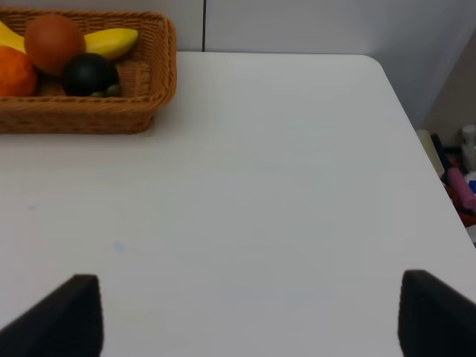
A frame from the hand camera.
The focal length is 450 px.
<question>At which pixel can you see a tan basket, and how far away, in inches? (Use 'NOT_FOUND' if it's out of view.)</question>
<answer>(88, 111), 18.1 in</answer>
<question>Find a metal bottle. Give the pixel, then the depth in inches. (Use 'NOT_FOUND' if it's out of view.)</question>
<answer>NOT_FOUND</answer>
